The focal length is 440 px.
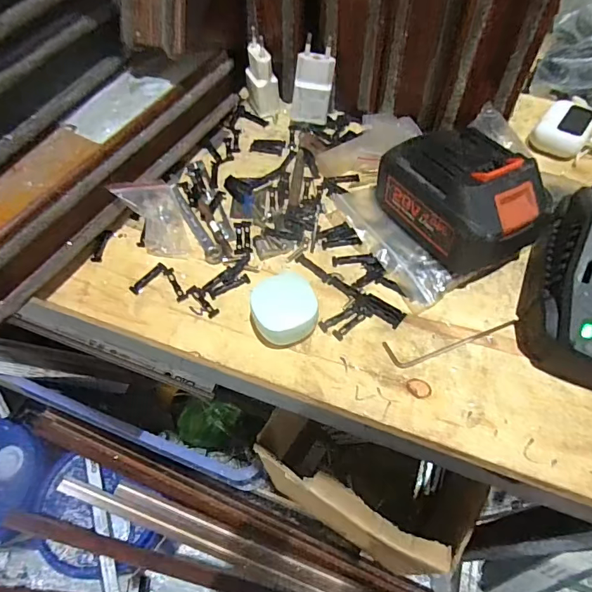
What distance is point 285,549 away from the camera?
106.2cm

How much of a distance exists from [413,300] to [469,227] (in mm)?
66

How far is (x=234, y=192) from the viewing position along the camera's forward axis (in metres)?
0.390

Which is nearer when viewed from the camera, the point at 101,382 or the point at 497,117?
the point at 497,117

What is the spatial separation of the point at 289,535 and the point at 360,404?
951mm

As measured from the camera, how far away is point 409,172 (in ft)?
1.043

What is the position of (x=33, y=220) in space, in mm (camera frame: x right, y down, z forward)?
(-179, -52, 302)

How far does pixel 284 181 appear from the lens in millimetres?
394

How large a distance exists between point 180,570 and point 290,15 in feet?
3.859

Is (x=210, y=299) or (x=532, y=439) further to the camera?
(x=210, y=299)

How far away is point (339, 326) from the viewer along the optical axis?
31.6 centimetres

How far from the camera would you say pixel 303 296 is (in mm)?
297

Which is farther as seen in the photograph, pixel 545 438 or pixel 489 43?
pixel 489 43

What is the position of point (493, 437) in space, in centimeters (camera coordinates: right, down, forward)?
(12.2, 8.7, 27.2)

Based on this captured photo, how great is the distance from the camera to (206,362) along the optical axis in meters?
0.308

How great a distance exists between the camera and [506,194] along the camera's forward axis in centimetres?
28.5

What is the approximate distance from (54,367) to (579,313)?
0.867 m

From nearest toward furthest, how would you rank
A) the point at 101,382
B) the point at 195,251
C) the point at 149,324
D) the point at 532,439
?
the point at 532,439
the point at 149,324
the point at 195,251
the point at 101,382

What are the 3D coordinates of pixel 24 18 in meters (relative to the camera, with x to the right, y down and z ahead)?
(-0.181, -0.185, 0.294)

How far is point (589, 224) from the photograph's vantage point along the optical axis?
272 millimetres

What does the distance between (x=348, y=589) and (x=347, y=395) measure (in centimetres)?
95.5

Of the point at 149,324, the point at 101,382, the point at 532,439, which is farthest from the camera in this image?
the point at 101,382

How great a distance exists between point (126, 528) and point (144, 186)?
901 millimetres
